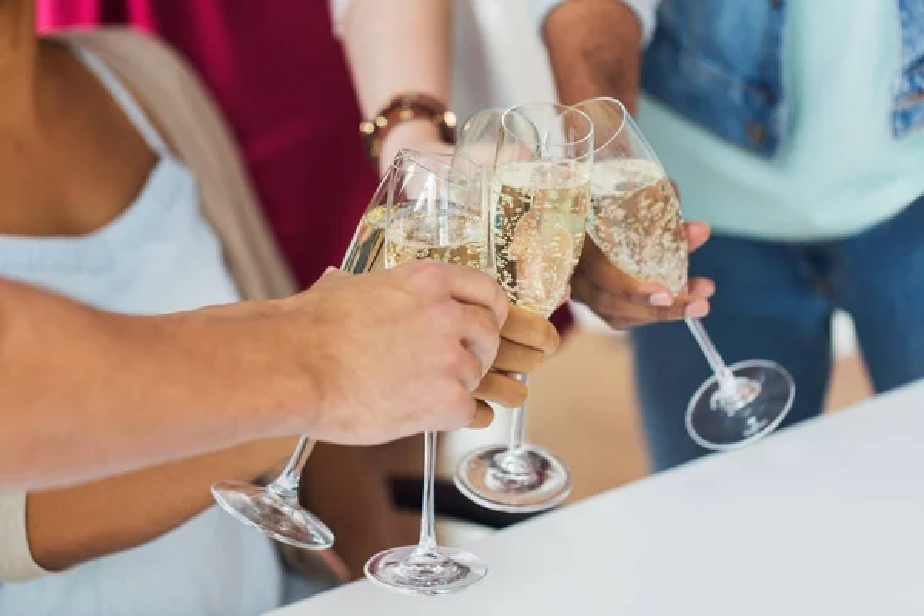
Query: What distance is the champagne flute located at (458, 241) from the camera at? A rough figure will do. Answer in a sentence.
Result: The camera's distance to the champagne flute located at (458, 241) comes out to 0.82 metres.
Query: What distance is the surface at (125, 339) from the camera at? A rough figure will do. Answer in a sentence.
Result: The camera's distance to the surface at (125, 339) comes out to 0.68 metres.
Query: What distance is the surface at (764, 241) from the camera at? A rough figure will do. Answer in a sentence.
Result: The camera's distance to the surface at (764, 241) comes out to 1.11 metres.
